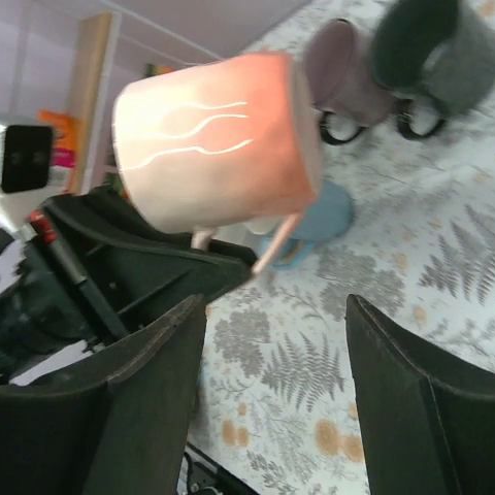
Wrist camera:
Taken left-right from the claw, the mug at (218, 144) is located 0.03 m to the left.
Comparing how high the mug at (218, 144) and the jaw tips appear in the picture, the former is higher.
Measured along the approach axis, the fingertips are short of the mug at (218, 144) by 0.08 m.
